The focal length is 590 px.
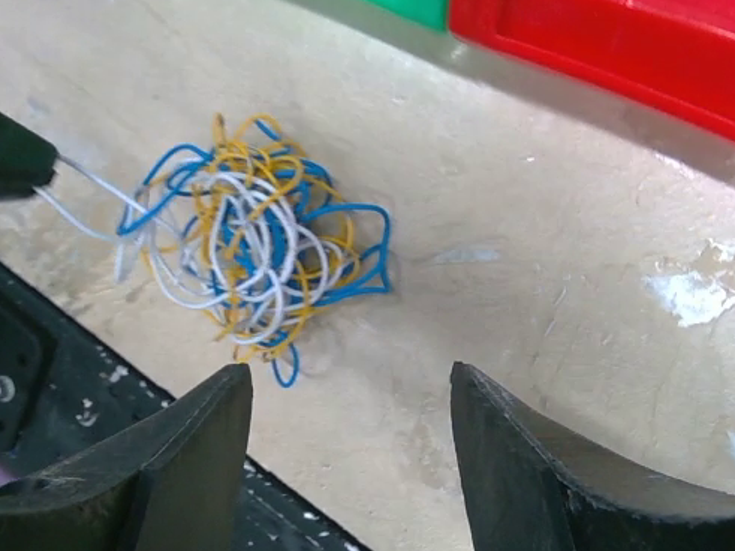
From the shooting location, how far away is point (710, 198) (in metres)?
0.176

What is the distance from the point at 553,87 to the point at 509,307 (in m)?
0.072

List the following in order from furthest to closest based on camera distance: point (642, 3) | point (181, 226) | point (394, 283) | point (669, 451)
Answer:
point (181, 226)
point (394, 283)
point (669, 451)
point (642, 3)

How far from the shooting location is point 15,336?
11.03 inches

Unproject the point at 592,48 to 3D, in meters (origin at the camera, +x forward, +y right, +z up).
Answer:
(0.153, 0.057, 0.057)

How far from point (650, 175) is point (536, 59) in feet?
0.175

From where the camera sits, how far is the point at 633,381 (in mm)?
187

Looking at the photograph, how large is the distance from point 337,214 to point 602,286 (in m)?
0.096

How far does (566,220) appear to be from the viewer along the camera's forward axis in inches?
7.56

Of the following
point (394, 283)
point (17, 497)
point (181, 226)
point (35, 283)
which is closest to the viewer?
point (17, 497)

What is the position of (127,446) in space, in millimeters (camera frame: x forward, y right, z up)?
(88, -37, -26)

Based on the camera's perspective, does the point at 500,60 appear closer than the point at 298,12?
Yes

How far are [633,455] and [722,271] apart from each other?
63 mm

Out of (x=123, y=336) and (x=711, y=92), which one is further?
(x=123, y=336)

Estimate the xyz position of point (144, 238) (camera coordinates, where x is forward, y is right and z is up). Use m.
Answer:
(0.259, -0.099, 0.016)

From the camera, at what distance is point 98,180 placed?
0.869 ft

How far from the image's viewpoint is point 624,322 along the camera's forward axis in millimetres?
187

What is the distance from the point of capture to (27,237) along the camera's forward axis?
28.7 cm

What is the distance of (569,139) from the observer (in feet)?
0.625

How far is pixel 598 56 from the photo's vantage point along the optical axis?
15.3cm

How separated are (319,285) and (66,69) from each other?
0.164 m

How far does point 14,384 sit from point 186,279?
11.5cm

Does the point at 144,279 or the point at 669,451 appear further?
the point at 144,279
